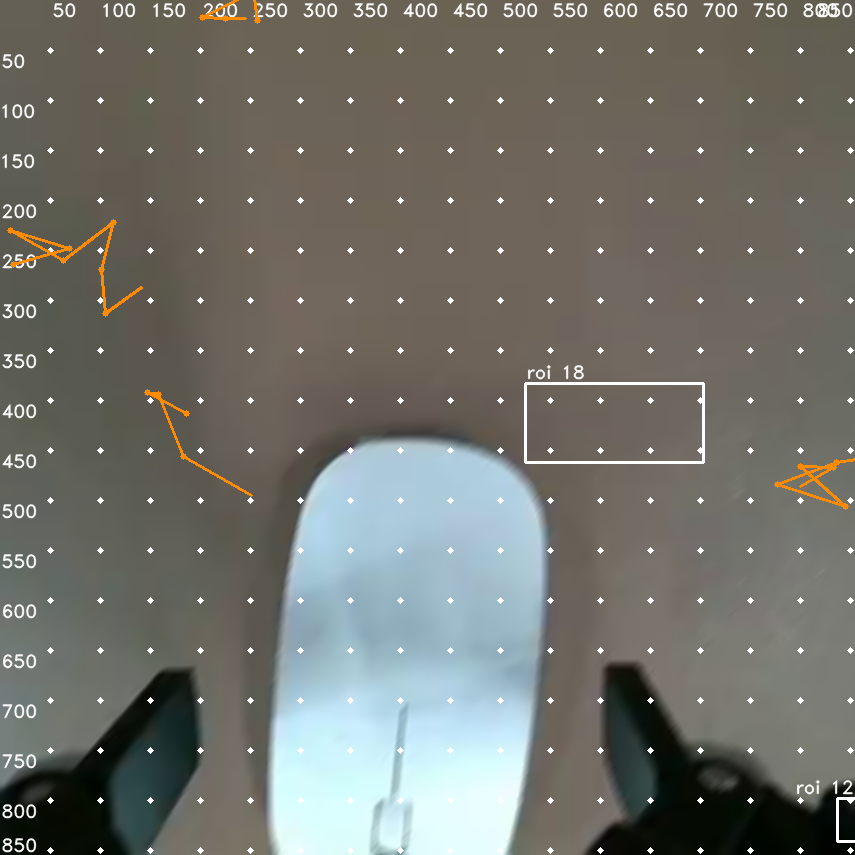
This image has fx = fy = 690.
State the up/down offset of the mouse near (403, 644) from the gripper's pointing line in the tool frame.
A correction of 7 millimetres up.
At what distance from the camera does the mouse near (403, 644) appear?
154 millimetres.
